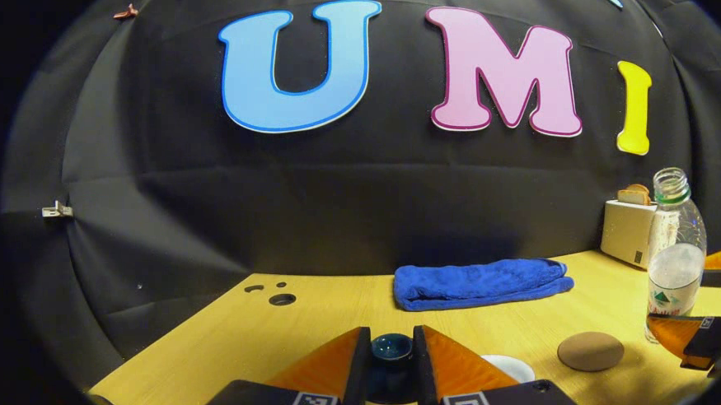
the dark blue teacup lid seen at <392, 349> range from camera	11.7 centimetres
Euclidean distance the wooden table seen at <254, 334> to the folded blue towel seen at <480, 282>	41.4 centimetres
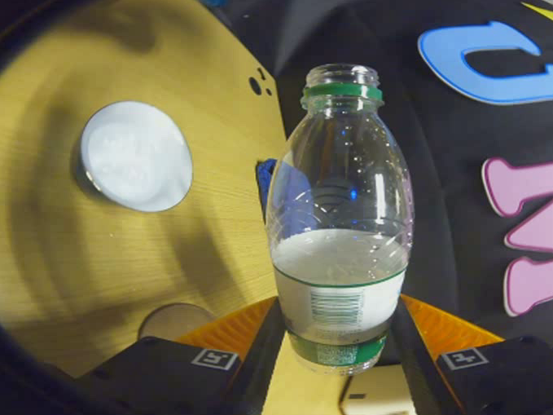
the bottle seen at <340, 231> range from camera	9.4 centimetres
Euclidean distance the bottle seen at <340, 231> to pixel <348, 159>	3.0 centimetres
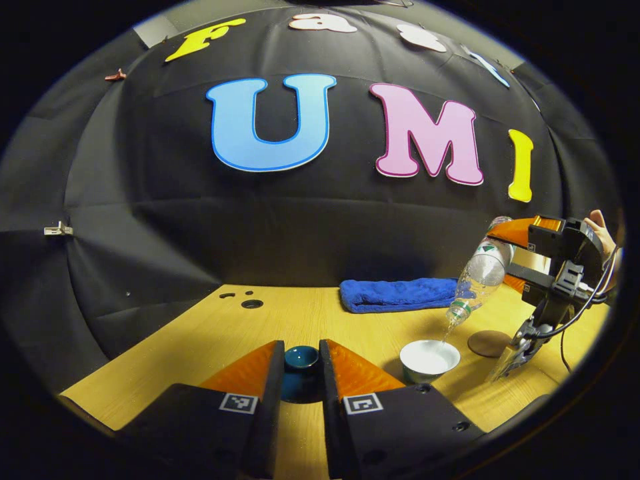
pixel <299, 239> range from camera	52.6 centimetres
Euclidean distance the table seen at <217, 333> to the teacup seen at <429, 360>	34.3 centimetres
